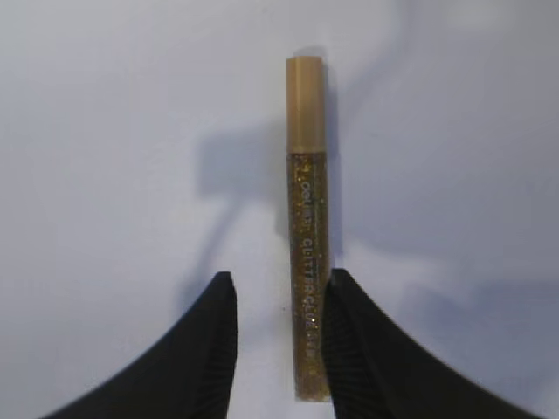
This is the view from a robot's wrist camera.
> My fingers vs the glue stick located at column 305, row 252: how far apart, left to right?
0.011 metres right
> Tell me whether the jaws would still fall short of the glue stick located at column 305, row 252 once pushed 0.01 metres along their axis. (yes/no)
yes
